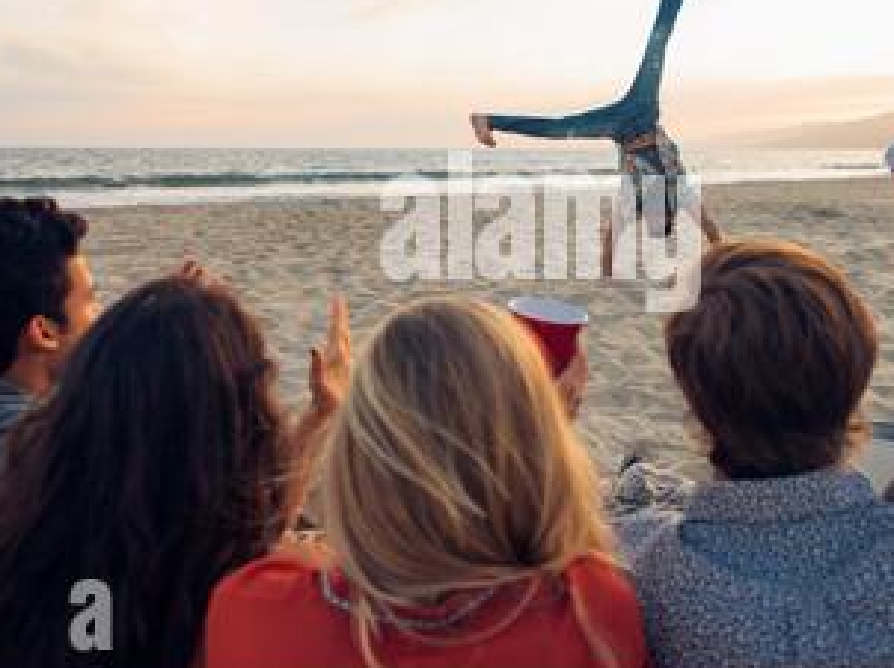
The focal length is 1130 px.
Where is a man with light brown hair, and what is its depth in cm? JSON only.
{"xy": [827, 518], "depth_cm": 112.7}
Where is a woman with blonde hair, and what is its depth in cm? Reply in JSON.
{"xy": [441, 526], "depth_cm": 103.2}
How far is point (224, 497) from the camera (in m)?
1.22
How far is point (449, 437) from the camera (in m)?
1.05
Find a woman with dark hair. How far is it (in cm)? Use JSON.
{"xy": [126, 497], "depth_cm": 115.3}
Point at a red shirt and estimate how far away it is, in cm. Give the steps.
Location: (328, 651)
Endpoints: (206, 627), (643, 633)
Span in the image = sqrt((643 - 206)**2 + (633 - 627)**2) = 437 px
True span ~ 39.9 cm
Depth = focal length * true span / span in the image = 1130 * 39.9 / 437 = 103.2 cm
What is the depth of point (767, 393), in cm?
114.9
